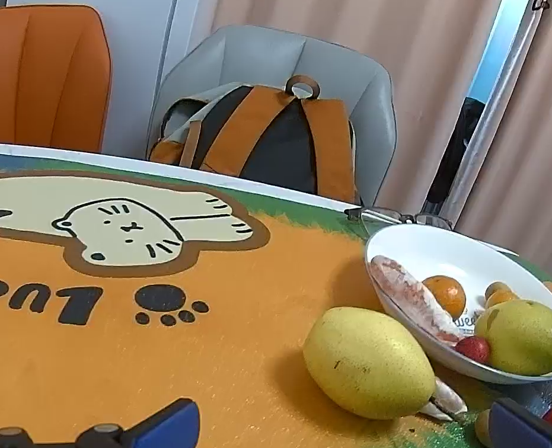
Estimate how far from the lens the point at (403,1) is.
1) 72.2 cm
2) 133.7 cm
2
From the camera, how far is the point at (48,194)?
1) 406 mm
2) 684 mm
1
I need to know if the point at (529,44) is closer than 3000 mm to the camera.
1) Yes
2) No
1
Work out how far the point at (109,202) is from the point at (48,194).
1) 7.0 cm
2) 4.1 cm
1
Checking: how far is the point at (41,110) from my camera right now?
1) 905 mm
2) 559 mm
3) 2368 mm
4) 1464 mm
1
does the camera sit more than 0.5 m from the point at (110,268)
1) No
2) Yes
1
